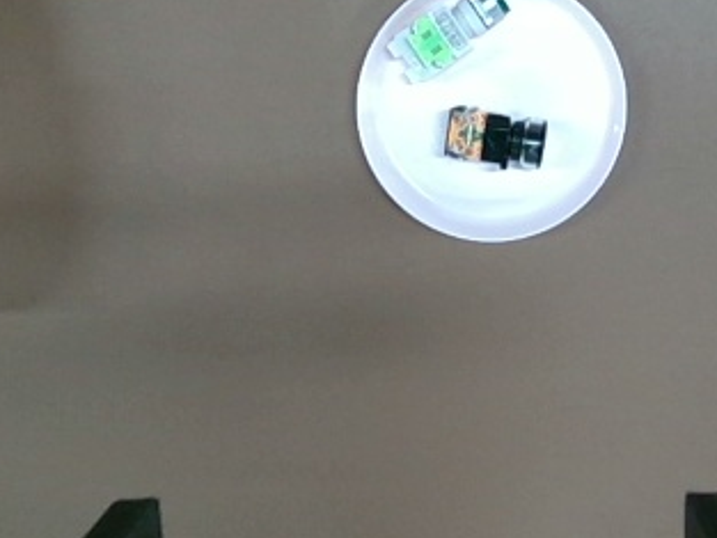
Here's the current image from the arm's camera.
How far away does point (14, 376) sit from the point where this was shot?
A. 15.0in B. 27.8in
B
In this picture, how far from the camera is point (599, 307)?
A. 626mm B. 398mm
A
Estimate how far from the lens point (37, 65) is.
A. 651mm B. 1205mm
A
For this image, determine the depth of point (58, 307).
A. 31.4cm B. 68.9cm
B
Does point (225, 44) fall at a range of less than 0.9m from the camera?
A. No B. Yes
B
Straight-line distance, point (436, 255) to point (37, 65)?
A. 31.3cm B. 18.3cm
A
